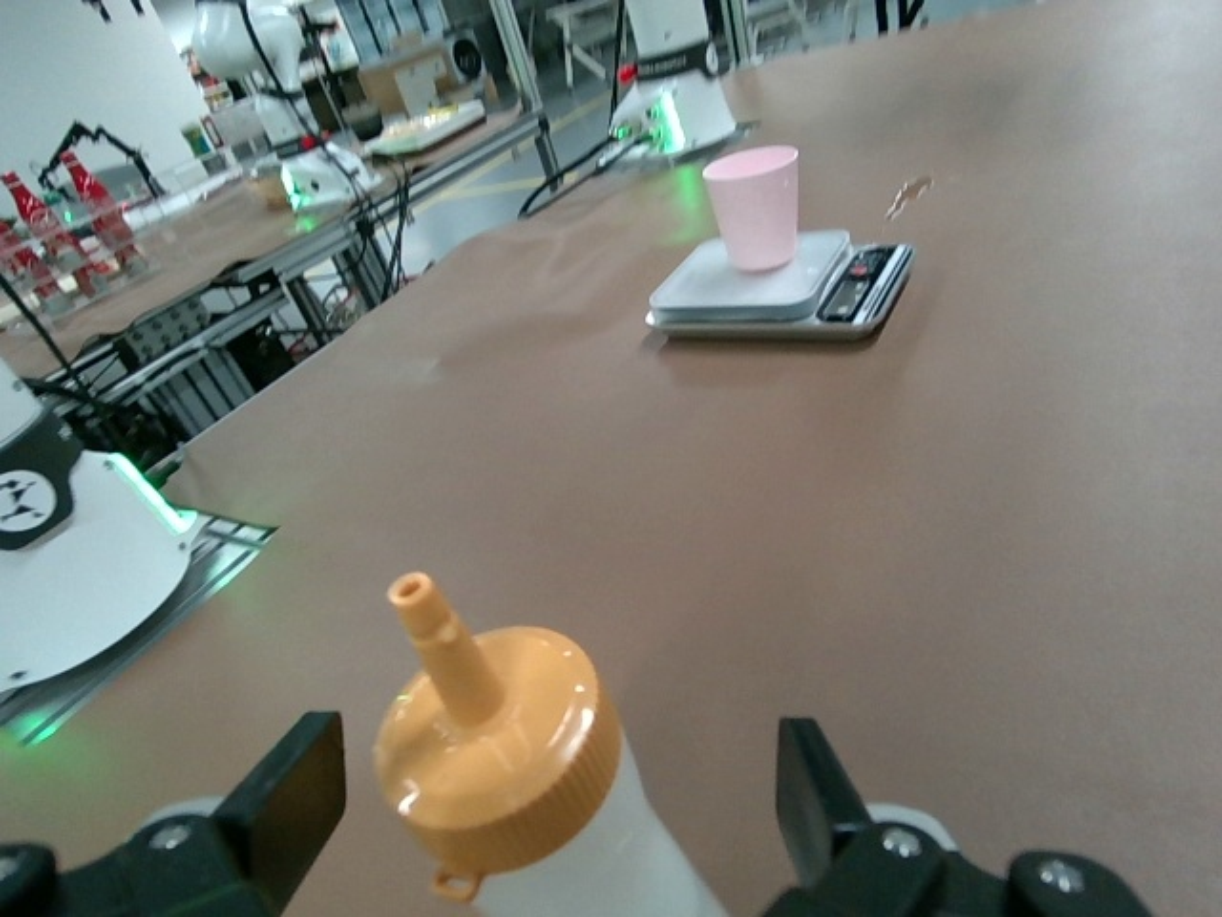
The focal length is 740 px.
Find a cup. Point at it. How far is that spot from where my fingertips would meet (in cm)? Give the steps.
Where the fingertips would meet: pixel (567, 731), depth: about 16.4 cm
Cup: pixel (755, 209), depth: about 58.3 cm
Forward = object depth - fingertip depth = 58.3 - 16.4 = 41.9 cm
Right of the fingertips: about 12.1 cm
Down from the fingertips: about -25.9 cm
Distance = sqrt(forward^2 + right^2 + down^2) = sqrt(41.9^2 + 12.1^2 + (-25.9)^2) = 50.7 cm
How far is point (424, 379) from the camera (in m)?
0.72
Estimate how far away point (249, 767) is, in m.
0.38
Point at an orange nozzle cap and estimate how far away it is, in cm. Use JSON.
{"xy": [501, 767], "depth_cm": 14.7}
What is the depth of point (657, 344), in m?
0.65
